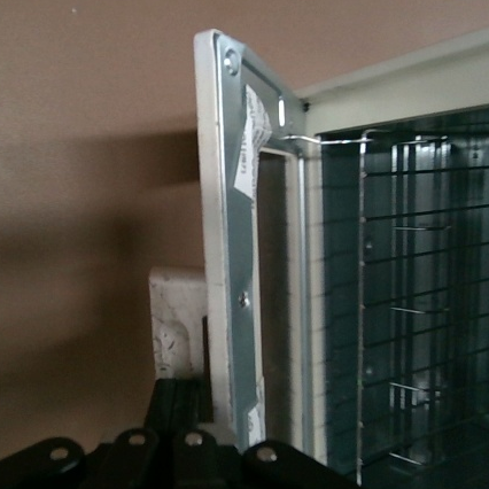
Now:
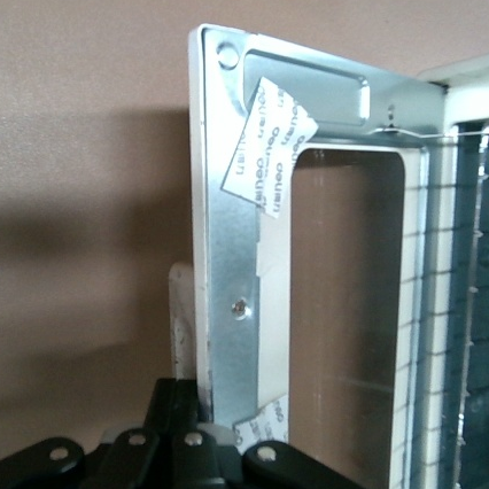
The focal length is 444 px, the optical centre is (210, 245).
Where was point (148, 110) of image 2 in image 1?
[52, 130]
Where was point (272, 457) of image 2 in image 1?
on the gripper
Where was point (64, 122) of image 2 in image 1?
out of view
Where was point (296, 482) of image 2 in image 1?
on the gripper
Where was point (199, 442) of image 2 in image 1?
on the gripper
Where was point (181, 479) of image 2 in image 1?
on the gripper
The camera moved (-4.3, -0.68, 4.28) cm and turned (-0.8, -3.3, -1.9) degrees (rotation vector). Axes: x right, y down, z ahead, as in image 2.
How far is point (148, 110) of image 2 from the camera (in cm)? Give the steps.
In image 1: (52, 130)
Lens distortion: small
Corrected for the turn = (52, 130) rotated by (0.8, 3.3, 1.9) degrees = (84, 121)
Shift in x = 84 − 148 = -64 px
Pixels from centre = 84 − 210 = -126 px
Depth = (focal length × move right − pixels from centre × move ahead) ÷ shift = (444 × (-4.3) − (-126) × 4.28) ÷ (-64) = (-1909.2 − (-539.28)) ÷ (-64) = -1369.92 ÷ (-64) = 21.4 cm
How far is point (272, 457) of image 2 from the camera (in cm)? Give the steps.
In image 1: it moves with the camera, so can't triangulate
Depth by eye ≈ 9.9 cm
